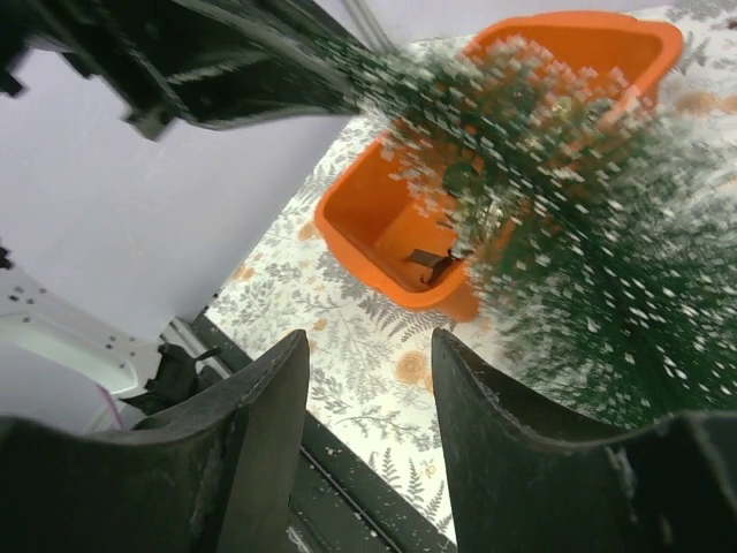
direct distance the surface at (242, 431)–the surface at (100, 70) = 15.9 centimeters
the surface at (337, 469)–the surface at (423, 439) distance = 11.1 centimeters
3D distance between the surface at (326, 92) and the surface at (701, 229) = 11.5 centimeters
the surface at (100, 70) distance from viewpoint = 16.6 centimeters
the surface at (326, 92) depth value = 14.9 centimeters
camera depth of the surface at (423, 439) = 46.4 centimeters
